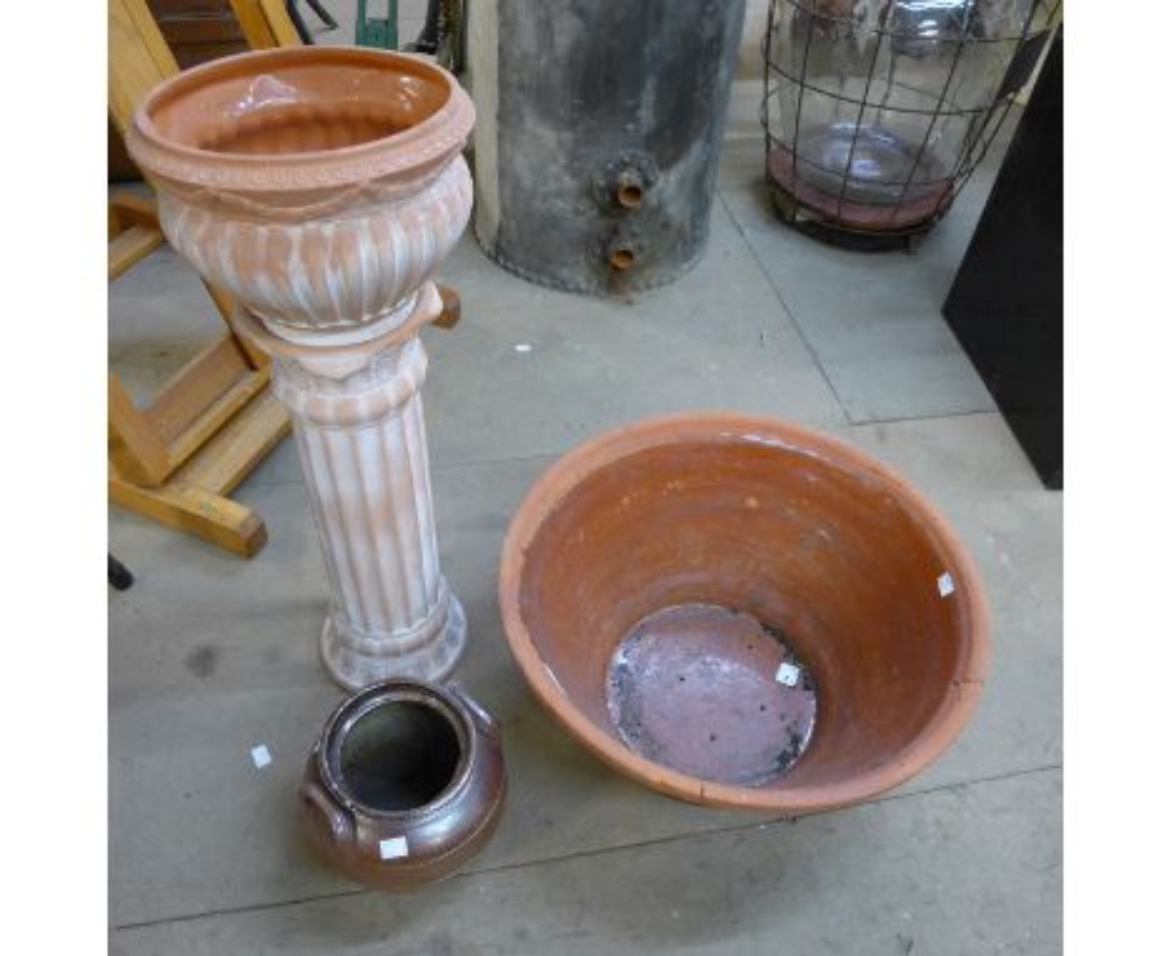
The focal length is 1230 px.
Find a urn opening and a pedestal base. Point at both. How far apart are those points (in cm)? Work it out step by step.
Urn opening: at (399, 757), depth: about 153.9 cm
Pedestal base: at (396, 651), depth: about 168.8 cm
Difference across the image: about 11.3 cm
Depth difference = 168.8 - 153.9 = 14.9 cm
Total distance = sqrt(difference across the image^2 + depth difference^2) = sqrt(11.3^2 + 14.9^2) = 18.7 cm
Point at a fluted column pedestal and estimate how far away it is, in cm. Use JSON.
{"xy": [371, 494], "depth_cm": 147.6}
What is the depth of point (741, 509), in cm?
166.1
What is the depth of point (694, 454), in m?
1.602
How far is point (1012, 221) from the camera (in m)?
2.163
